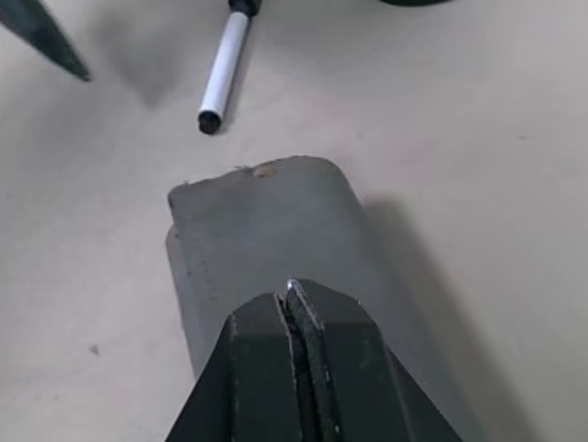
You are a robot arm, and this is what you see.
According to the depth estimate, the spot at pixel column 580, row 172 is 18 centimeters from the camera.
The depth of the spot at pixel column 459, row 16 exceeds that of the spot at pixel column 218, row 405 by 16 centimeters.
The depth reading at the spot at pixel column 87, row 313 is 21 centimeters.
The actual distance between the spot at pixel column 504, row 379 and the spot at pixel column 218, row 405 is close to 10 centimeters.
